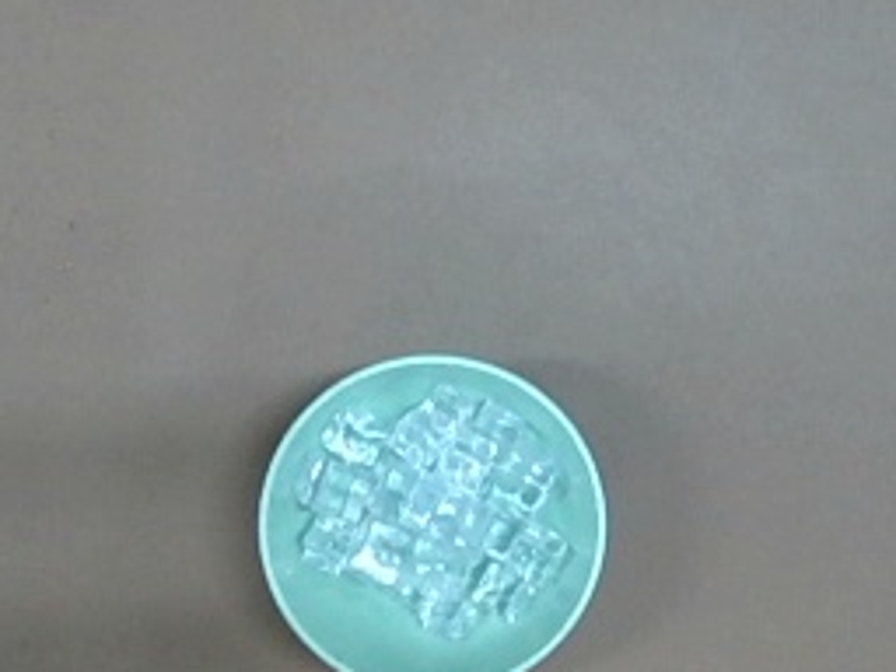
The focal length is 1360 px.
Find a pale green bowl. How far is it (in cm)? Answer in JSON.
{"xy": [435, 530], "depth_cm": 55.2}
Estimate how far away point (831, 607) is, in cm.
58.3
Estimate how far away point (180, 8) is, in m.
0.556
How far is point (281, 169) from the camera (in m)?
0.563
